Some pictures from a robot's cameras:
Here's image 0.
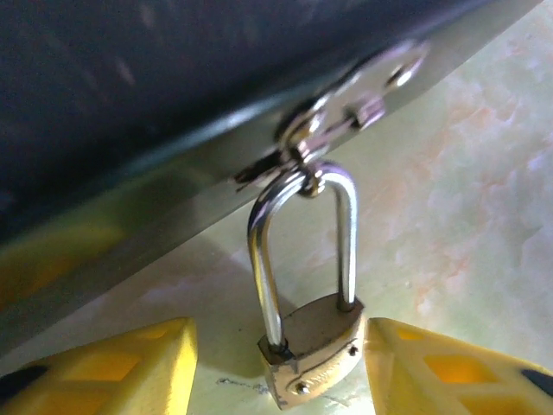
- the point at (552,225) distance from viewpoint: 15.7 centimeters
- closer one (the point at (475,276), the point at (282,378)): The point at (282,378)
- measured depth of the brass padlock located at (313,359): 8.3 centimeters
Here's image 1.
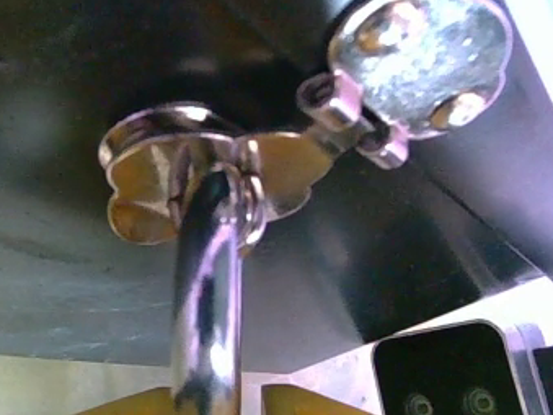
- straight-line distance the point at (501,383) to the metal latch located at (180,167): 13.0 centimeters
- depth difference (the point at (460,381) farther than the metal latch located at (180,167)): 10.7 centimeters
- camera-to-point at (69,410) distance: 15.6 centimeters
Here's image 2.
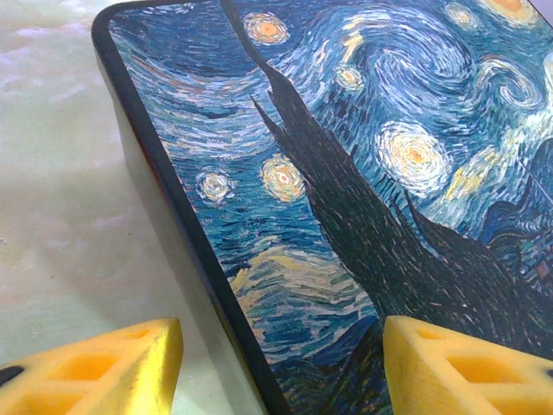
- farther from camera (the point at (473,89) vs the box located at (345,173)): The point at (473,89)
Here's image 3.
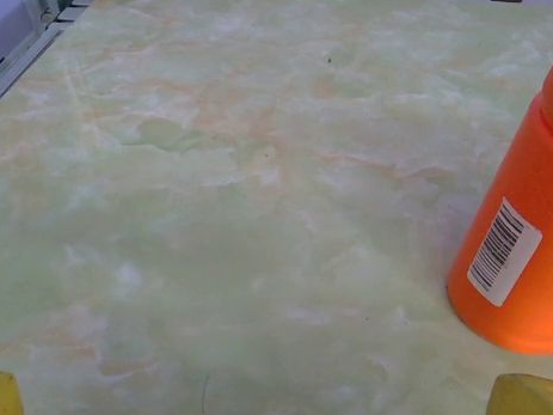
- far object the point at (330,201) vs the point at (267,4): The point at (267,4)
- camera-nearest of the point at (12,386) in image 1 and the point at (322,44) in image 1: The point at (322,44) in image 1
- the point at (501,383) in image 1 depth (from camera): 16.9 centimeters
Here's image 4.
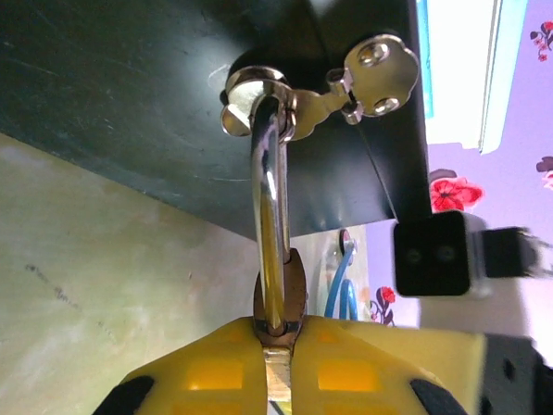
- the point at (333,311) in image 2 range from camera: 9.3 centimeters
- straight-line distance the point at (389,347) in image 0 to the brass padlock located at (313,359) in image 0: 1.9 centimeters
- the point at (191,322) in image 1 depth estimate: 6.1 centimeters
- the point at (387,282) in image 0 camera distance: 12.3 centimeters
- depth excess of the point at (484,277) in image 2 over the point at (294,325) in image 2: 2.4 centimeters
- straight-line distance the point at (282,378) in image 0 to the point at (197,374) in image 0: 2.8 centimeters
